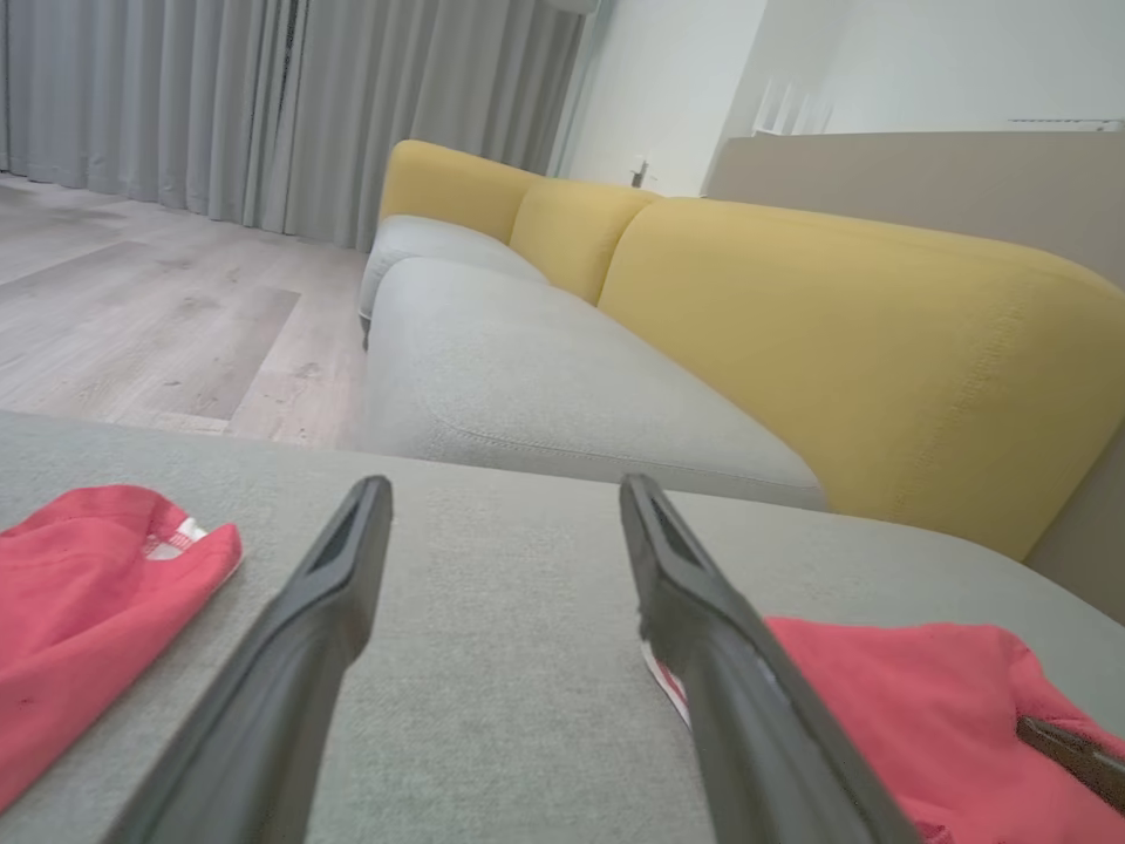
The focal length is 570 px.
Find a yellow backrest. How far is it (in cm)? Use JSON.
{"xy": [931, 353], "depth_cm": 68.3}
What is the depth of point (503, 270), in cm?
168.9
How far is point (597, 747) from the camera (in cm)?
21.1
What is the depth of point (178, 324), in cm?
156.2
